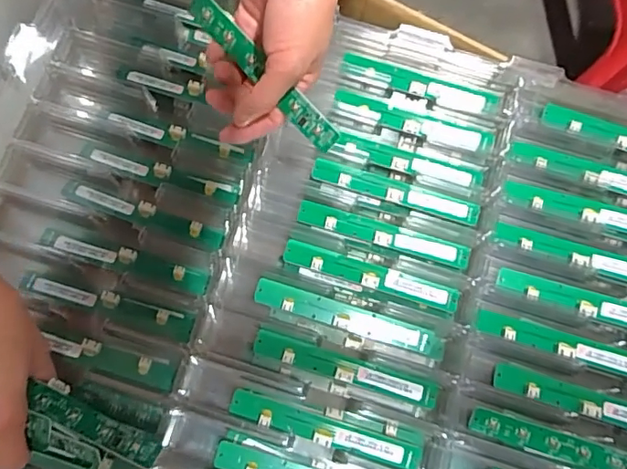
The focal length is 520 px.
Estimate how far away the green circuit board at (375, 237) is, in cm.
41.7
